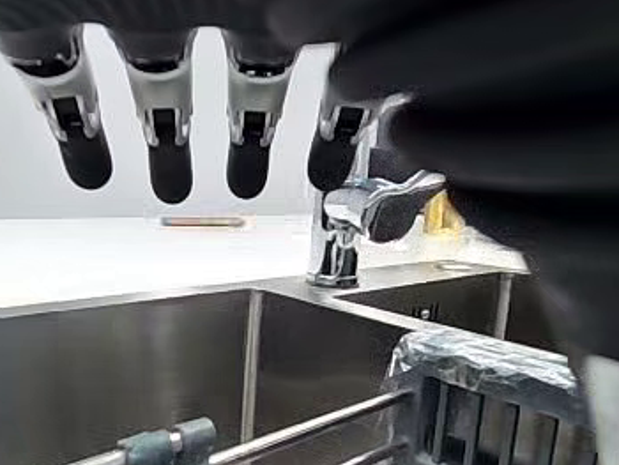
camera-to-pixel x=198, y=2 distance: 0.077 meters
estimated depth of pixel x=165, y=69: 0.132 meters
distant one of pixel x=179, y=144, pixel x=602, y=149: Pixel x=179, y=144
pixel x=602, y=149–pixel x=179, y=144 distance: 0.161 meters
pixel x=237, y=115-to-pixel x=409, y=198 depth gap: 0.355 meters
